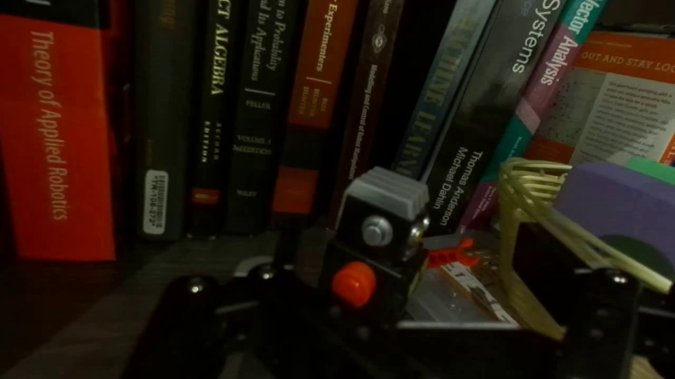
Estimate depth: point (320,142). (in metres) Round it. Leave out the unit.

0.27

Estimate depth: point (431,242). (in metres) Round it. Leave out the unit.

0.26

Estimate depth: point (154,83). (in metres) Round it. Leave out the unit.

0.22

Estimate depth: point (608,131). (in metres) Round it. Leave out the unit.

0.27

Estimate depth: point (362,271). (in metres) Round it. Leave out the unit.

0.15

Estimate depth: point (425,313). (in metres) Round it. Leave out the unit.

0.21

What is the direct line distance between point (425,313) and point (608,131) in metres? Round it. Leave out the unit.

0.19

How far off is point (558,44) from whoever took this picture in metres? Round it. Leave out the unit.

0.25

